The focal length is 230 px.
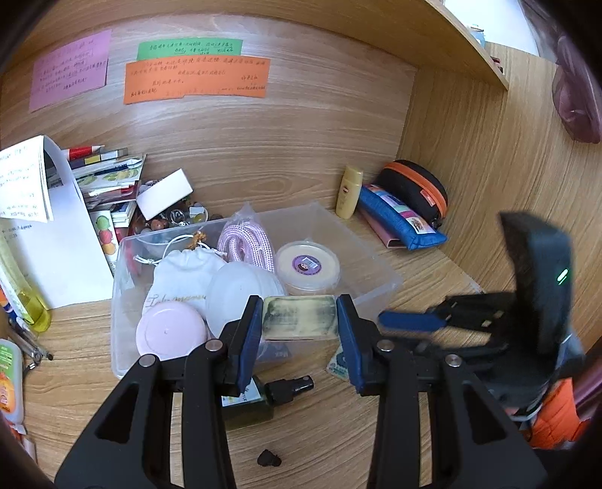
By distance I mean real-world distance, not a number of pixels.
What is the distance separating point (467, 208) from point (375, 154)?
0.22 meters

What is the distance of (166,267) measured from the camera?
195 millimetres

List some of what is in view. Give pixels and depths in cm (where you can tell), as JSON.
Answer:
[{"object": "blue pencil case", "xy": [403, 222], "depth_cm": 35.7}, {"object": "black-orange case", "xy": [418, 184], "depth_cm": 37.4}, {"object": "small black cap", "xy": [269, 458]}, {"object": "worn yellow-green block", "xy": [299, 320], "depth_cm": 11.4}, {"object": "yellow tube", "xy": [350, 192], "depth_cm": 41.9}, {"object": "dark green bottle", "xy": [252, 395], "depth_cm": 13.9}]

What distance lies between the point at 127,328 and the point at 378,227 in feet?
1.35

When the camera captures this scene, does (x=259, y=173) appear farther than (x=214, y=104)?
Yes

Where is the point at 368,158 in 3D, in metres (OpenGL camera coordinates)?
(0.141, 0.179, -0.452)

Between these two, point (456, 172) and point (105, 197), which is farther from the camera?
point (456, 172)

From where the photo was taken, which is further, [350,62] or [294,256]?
[350,62]

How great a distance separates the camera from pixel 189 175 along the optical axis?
1.013 ft

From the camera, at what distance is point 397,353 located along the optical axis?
7.1 centimetres

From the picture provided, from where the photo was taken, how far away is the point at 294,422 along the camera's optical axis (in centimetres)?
15.6

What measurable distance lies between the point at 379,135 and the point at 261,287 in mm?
413

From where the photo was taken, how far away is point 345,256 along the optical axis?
0.28 metres

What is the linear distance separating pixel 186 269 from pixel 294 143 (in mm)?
272

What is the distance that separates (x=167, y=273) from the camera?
191 mm

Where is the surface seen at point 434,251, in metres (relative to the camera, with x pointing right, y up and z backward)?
(0.267, -0.016, -0.411)

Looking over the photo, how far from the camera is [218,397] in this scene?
2.26 inches

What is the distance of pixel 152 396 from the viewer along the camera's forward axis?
48 mm
